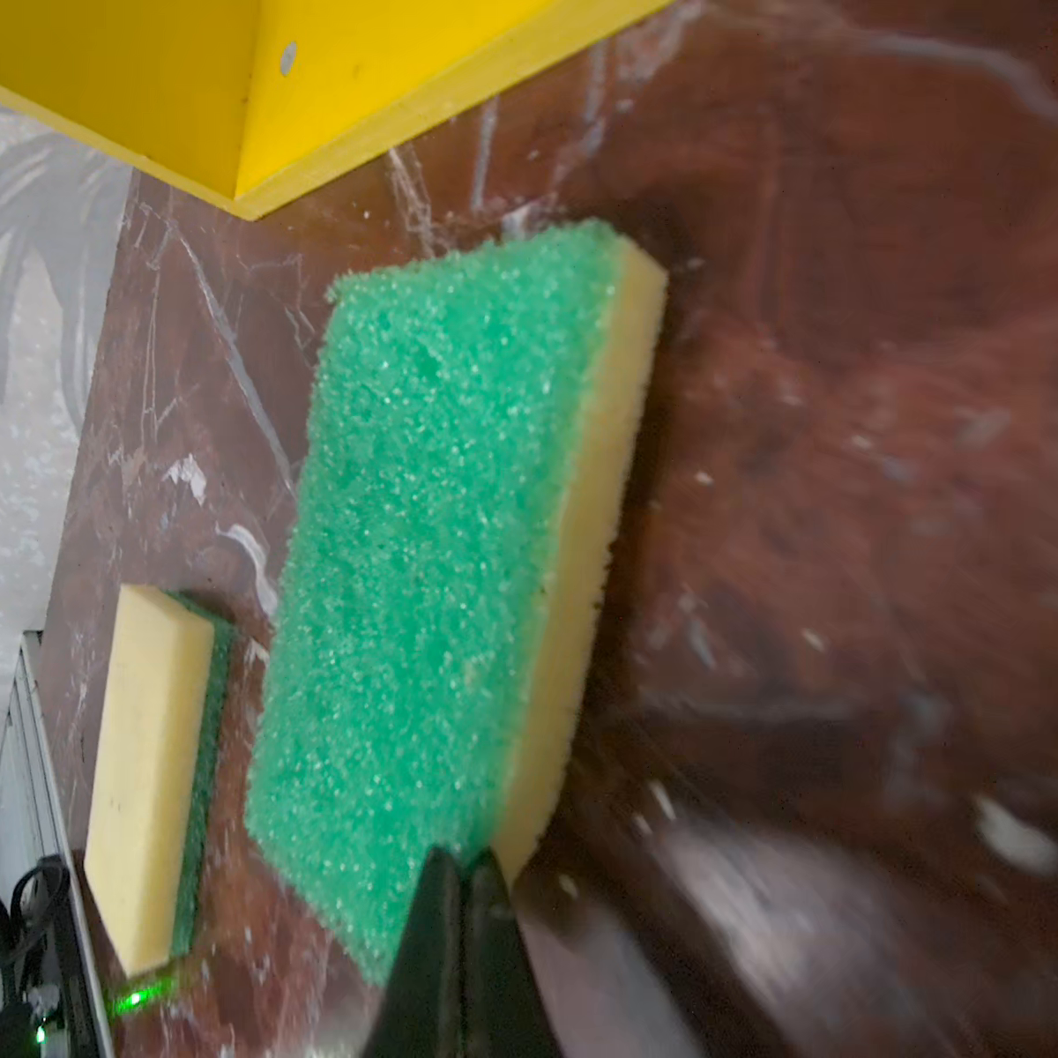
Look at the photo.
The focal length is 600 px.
### wondering how long the rectangular sponge at (483, 372) is
118 mm

### From this vantage point, how far off is the rectangular sponge at (483, 372)?
98 mm

